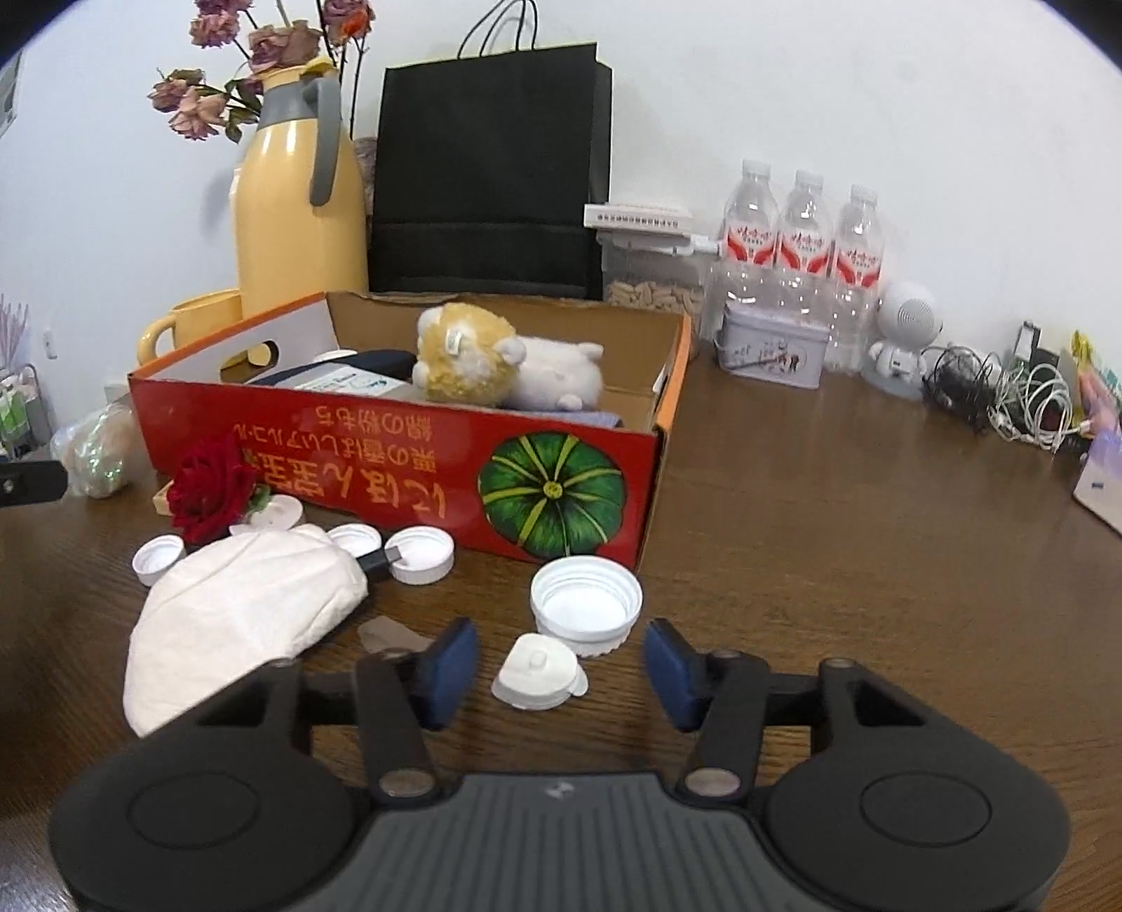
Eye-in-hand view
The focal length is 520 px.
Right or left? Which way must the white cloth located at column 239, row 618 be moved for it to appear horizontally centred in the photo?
right
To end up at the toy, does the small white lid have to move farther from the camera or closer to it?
farther
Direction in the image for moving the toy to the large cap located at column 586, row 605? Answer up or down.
down
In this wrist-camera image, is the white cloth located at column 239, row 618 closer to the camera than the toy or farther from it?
closer
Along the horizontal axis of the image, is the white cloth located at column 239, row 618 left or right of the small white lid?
left
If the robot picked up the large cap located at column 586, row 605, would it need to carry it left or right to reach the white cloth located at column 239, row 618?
left
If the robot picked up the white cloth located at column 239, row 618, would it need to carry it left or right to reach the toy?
right
